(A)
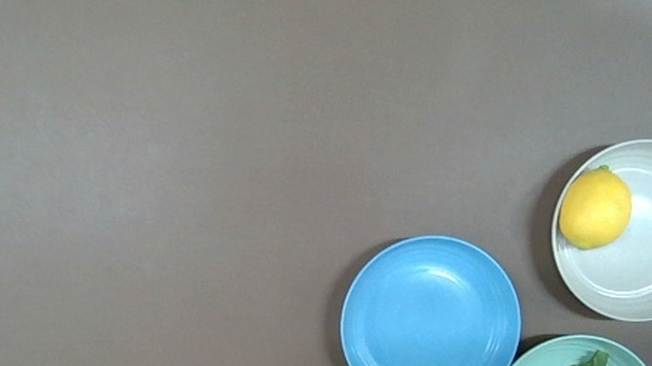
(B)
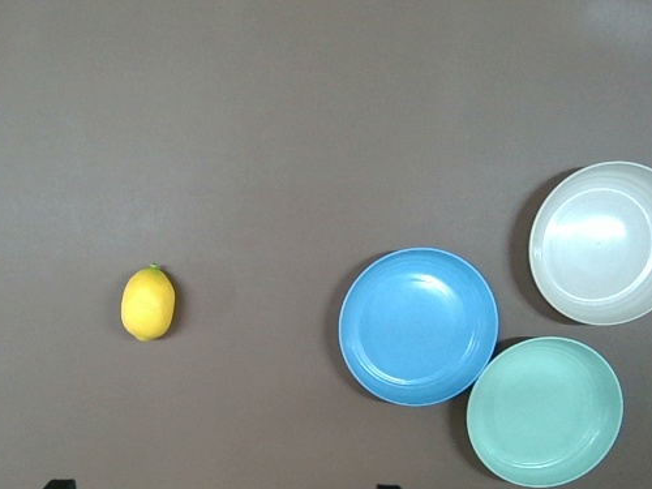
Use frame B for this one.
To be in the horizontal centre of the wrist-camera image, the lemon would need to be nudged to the right.
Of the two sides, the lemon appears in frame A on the right.
